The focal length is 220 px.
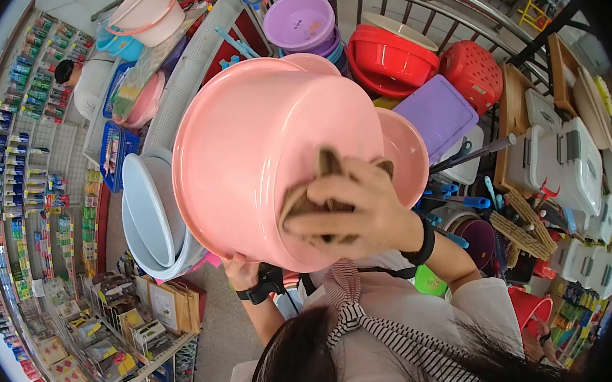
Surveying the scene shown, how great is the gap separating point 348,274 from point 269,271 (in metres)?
0.15

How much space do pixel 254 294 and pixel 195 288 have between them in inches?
53.22

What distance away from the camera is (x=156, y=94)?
70.6 cm

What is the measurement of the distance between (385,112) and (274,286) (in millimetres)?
569

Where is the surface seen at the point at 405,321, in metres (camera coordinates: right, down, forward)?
(0.122, 0.157, 0.217)

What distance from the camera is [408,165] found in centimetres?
61.3

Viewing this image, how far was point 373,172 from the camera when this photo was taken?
0.21 meters

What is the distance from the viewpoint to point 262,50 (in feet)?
4.20

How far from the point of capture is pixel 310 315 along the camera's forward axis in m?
0.26

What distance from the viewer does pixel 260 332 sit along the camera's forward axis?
37.6cm

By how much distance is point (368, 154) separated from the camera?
31.5cm

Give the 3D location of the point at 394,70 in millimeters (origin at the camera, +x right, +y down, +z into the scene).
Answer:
(352, -468, 729)

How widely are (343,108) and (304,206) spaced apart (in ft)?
0.42

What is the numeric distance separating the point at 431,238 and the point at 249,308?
0.33m

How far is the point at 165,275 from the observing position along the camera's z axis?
20.74 inches

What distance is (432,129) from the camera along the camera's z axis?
757 mm

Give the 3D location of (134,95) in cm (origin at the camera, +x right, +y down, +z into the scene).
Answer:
(-74.1, -41.7, 68.8)
